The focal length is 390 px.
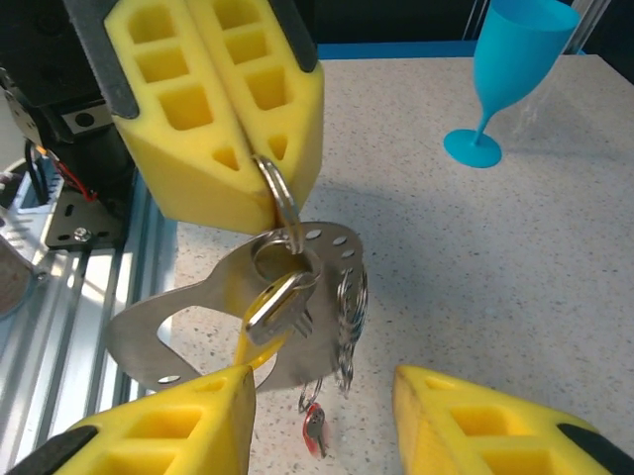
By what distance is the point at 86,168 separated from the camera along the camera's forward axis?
36.4cm

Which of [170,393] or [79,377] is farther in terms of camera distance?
[79,377]

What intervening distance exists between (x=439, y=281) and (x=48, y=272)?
361 mm

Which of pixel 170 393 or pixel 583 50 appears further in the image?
pixel 583 50

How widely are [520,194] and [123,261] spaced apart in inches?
17.13

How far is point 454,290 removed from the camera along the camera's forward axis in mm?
364

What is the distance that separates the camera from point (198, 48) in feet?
0.30

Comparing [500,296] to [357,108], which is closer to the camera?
[500,296]

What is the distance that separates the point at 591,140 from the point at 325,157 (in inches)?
14.67

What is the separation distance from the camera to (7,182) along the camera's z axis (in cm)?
40.9

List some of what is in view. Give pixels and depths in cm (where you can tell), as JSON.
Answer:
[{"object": "keyring", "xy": [319, 243]}, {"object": "keys", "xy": [269, 307], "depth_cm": 9.9}]

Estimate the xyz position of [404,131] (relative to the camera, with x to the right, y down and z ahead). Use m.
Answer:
(0.114, -0.146, 0.511)

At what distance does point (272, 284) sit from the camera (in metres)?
0.10

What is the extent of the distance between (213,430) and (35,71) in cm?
11.7

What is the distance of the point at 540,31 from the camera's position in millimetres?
341

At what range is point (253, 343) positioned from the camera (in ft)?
0.34

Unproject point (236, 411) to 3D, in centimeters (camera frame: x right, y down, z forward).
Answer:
(-1.6, 3.4, 7.7)

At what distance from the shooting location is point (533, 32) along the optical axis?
0.34 meters
